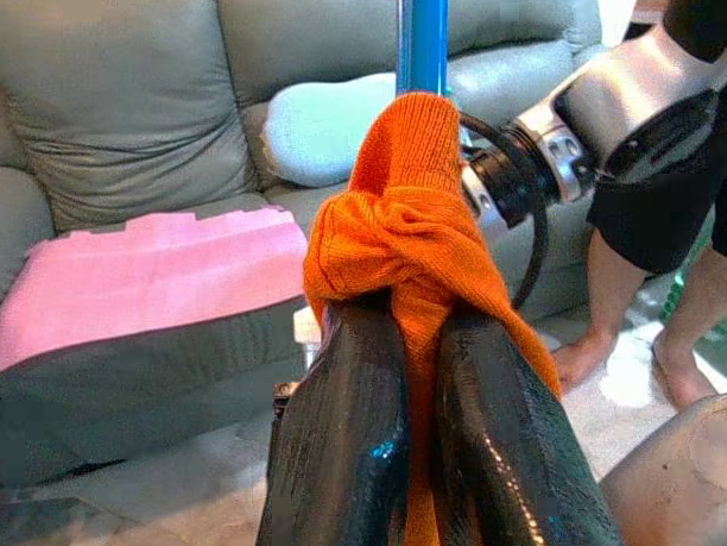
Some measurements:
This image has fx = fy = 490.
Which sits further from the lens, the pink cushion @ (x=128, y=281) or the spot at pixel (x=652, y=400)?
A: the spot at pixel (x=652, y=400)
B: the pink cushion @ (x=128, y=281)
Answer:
A
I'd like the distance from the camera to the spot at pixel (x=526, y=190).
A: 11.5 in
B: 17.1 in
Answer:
A
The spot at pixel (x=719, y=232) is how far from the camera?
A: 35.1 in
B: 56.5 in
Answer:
A
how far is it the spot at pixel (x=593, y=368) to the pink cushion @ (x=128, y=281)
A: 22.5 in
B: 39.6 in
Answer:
B
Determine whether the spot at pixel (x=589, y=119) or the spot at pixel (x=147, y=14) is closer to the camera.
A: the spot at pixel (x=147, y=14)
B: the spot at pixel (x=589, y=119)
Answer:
B
